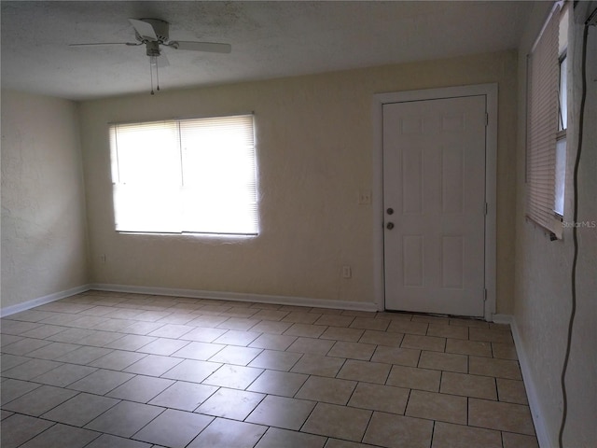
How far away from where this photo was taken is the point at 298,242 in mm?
4586

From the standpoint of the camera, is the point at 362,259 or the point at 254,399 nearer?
the point at 254,399

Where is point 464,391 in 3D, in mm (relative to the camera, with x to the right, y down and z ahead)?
(1027, 1039, 2684)

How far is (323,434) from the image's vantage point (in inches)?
90.5

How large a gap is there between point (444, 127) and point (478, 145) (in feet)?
1.09

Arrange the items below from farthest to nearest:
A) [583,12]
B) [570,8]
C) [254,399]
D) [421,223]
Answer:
[421,223]
[254,399]
[570,8]
[583,12]

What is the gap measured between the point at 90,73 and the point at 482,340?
4235 millimetres

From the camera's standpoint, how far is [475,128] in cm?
383

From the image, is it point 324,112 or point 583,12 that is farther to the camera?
point 324,112

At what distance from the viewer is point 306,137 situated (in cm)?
443

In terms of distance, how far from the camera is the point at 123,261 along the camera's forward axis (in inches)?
217

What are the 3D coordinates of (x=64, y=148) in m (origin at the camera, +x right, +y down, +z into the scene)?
(-2.87, -0.92, 5.31)

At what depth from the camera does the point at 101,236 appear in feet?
18.4

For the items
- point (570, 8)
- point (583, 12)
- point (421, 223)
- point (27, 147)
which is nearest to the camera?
point (583, 12)

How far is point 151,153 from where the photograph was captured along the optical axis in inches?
205

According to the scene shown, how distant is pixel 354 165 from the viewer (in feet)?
14.0

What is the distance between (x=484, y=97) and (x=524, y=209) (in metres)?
1.21

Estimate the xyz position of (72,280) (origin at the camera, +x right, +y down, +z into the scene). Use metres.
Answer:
(-2.86, 0.71, 5.47)

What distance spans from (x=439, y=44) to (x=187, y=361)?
317 centimetres

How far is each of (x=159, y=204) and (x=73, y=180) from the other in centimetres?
120

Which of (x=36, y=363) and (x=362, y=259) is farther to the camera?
(x=362, y=259)

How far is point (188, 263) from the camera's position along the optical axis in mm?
5152

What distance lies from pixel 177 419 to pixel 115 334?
1763mm
